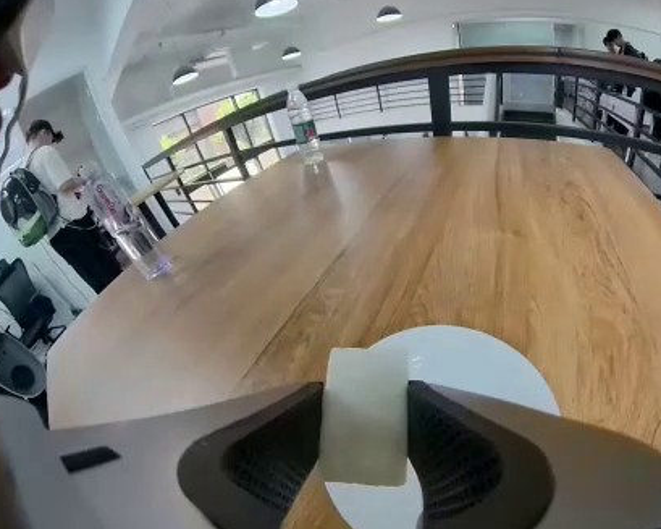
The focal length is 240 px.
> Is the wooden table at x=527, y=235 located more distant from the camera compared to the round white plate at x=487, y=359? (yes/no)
Yes.
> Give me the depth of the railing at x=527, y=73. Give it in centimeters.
Maybe 41.9 centimeters.
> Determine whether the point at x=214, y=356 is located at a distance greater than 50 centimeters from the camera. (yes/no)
No.
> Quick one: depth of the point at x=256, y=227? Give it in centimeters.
I'd say 43.8 centimeters.
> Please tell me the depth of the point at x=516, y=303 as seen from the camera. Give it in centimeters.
About 17.4 centimeters from the camera.
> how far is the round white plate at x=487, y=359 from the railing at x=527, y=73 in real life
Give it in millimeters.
About 758 millimeters, straight-line.
